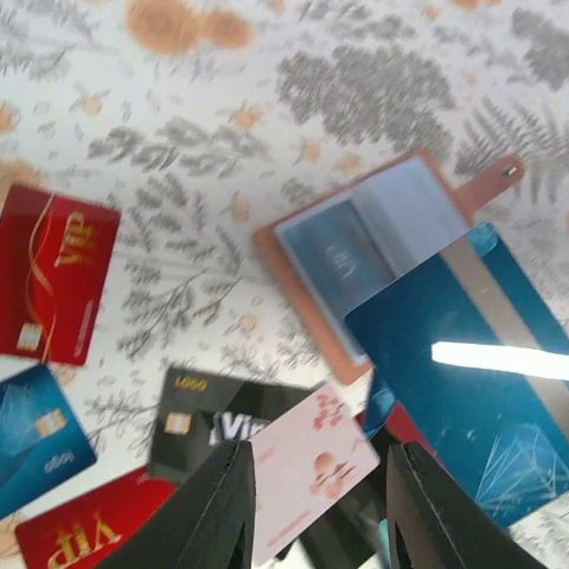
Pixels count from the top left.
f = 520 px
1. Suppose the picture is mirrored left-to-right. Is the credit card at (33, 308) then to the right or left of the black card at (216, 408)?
right
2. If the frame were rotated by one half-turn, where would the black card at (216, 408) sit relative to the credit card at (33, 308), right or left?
left
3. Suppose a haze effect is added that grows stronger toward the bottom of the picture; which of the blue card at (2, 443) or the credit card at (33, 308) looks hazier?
the blue card
